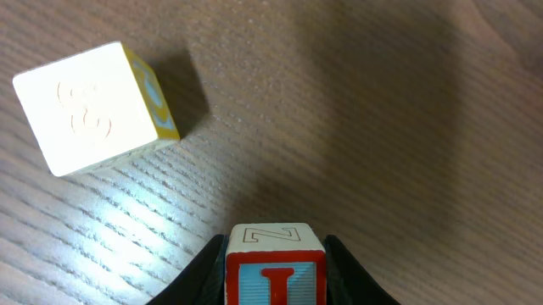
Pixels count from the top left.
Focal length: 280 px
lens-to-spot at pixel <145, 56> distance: 10.4 cm
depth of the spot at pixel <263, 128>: 10.9 cm
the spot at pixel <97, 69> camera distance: 7.4 cm
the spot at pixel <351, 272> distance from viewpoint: 6.7 cm
